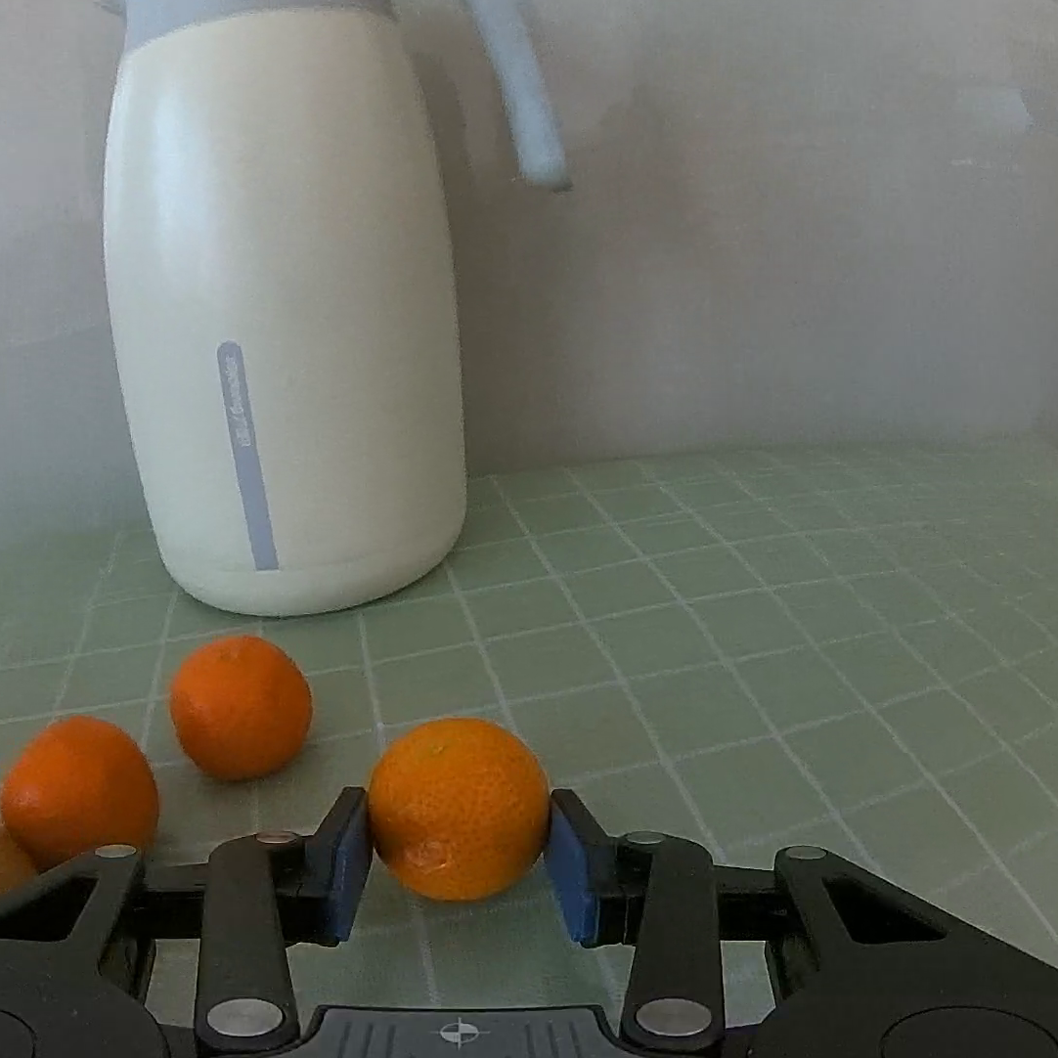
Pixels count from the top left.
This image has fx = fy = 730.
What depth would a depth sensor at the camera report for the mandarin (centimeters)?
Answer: I'd estimate 12.6 cm.
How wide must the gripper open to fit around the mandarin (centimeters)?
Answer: My estimate is 3.4 cm.
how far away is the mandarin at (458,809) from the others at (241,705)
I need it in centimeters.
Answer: My estimate is 8.3 cm.
